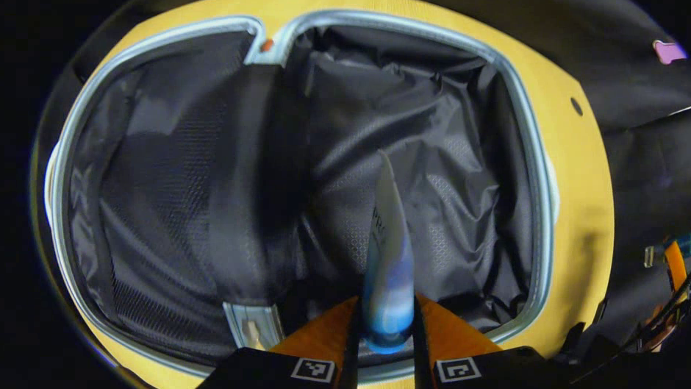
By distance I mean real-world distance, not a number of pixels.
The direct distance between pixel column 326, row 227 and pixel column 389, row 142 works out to 3.7 inches.
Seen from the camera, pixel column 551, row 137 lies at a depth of 9.9 inches.
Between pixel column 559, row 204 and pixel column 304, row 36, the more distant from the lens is pixel column 559, row 204.
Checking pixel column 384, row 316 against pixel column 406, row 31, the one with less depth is pixel column 384, row 316.
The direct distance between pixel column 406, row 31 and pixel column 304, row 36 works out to 3.5 inches.
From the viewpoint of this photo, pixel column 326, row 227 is 6.8 inches away.
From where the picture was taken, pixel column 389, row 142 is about 7.4 inches away.
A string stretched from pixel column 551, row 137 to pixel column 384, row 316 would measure 15.2 inches.
